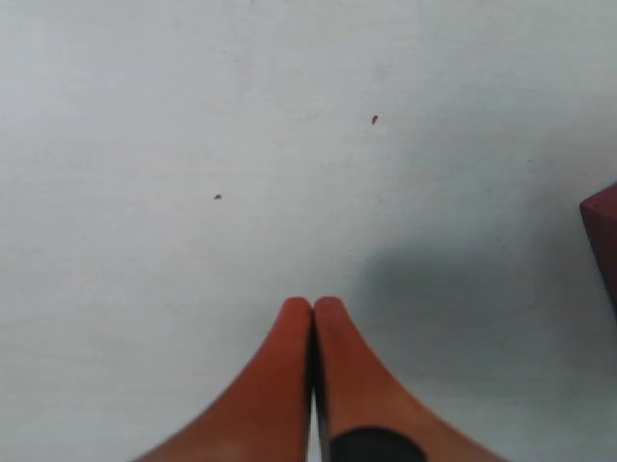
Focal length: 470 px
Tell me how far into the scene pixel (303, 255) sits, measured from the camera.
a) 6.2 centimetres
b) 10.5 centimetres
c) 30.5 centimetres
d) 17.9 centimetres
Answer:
d)
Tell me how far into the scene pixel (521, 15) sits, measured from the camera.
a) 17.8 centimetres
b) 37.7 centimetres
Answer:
a)
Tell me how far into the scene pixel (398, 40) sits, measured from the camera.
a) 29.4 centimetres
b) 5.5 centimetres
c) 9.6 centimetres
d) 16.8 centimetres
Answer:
d)
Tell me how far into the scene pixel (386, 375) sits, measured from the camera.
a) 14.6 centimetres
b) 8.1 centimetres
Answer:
b)
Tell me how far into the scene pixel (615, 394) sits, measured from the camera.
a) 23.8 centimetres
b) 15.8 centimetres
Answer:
a)
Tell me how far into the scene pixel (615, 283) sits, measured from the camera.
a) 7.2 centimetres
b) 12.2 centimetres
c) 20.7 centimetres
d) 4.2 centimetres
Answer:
c)
